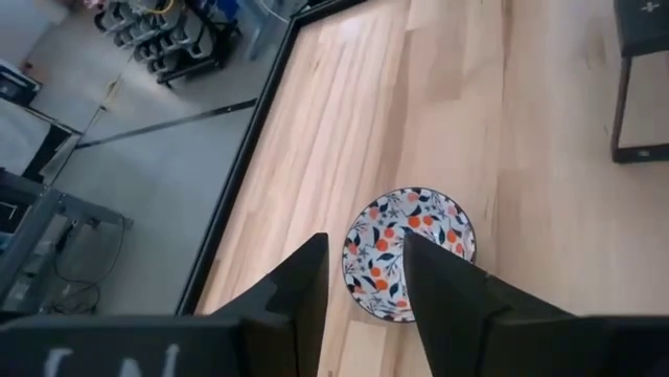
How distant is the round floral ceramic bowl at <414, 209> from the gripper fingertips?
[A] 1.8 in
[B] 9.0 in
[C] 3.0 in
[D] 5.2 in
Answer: B
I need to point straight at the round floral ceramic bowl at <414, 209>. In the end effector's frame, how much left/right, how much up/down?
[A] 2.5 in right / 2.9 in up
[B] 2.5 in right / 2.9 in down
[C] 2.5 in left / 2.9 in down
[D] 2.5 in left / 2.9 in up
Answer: B
